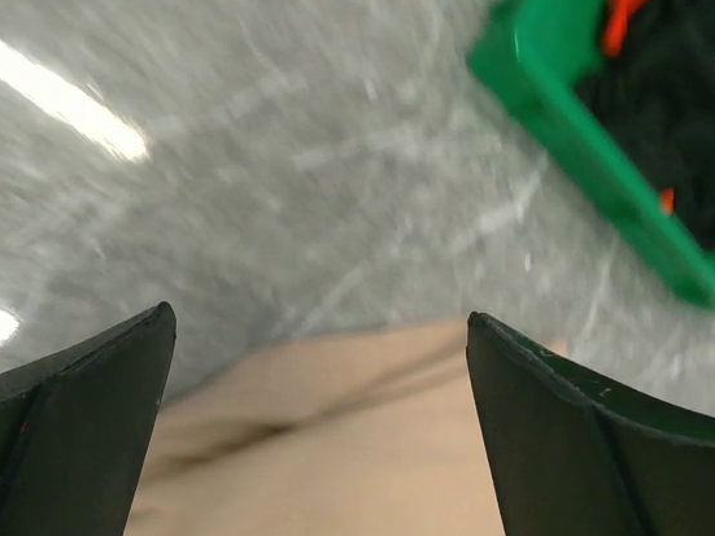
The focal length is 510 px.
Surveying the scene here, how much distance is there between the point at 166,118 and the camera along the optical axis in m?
0.255

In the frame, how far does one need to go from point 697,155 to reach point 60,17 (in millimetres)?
441

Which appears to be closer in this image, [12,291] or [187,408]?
[12,291]

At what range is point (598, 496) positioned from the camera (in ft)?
0.246

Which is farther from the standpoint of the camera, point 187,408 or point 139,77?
point 187,408

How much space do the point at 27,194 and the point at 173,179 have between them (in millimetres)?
67

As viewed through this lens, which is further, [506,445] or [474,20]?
[474,20]

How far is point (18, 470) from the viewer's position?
0.252 feet

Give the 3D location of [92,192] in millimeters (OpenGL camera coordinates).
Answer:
(-131, 37, -245)

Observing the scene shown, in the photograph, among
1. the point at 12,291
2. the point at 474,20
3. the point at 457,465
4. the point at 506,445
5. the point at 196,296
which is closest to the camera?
the point at 506,445

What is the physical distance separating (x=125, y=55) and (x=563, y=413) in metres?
0.251

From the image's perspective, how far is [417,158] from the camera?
328 millimetres

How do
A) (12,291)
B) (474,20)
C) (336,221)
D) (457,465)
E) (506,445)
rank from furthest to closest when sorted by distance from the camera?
(457,465), (474,20), (336,221), (12,291), (506,445)

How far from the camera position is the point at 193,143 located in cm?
26.3

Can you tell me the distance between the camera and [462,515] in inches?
15.53

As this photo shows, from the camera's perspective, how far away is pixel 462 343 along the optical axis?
0.368 m

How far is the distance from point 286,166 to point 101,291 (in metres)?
0.119

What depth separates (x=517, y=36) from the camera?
27.5 centimetres

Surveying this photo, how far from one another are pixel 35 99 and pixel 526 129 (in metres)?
0.301

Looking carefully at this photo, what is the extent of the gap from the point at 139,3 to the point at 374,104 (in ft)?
0.453

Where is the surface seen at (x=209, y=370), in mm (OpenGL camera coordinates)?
(-84, -58, -286)

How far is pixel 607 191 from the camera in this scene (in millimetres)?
371

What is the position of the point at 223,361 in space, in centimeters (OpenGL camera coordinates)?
(-7.7, -5.3, -28.9)
